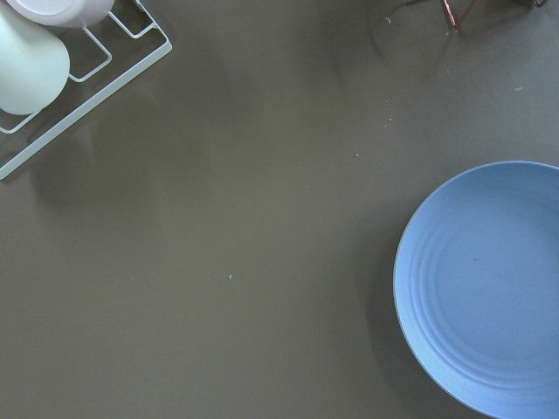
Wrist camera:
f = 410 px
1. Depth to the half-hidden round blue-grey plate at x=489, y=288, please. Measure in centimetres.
Close to 37.5 cm.
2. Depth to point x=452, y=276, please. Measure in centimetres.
Close to 37.8 cm.
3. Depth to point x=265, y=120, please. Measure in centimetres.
Close to 41.0 cm.
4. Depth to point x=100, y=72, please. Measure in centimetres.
Close to 42.3 cm.
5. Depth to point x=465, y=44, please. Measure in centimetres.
Close to 41.1 cm.
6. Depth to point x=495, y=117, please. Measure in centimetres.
Close to 40.0 cm.
